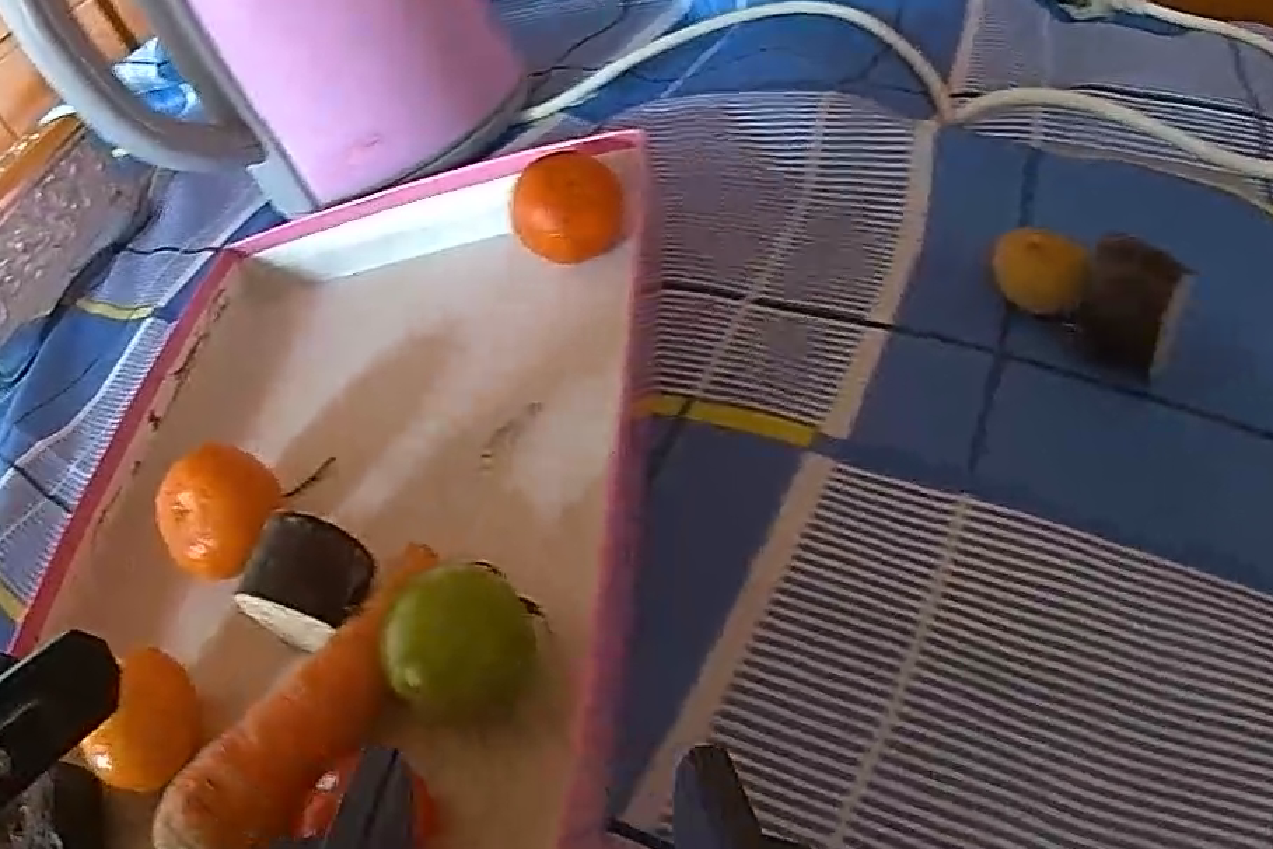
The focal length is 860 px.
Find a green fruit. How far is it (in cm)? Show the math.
Pixel: (455, 638)
Opposite edges: (382, 656), (534, 625)
Apparent size = √((534 − 382)² + (656 − 625)²) = 155 px
Actual size ≈ 3.3 cm
Depth = focal length × actual size / apparent size = 860 × 3.3 / 155 = 18.3 cm
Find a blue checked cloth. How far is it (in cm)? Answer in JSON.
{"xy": [1272, 675], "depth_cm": 13.6}
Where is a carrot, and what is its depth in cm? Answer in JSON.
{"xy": [237, 796], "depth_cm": 17.0}
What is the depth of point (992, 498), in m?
0.186
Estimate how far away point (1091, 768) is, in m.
0.144
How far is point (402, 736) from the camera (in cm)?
19.7
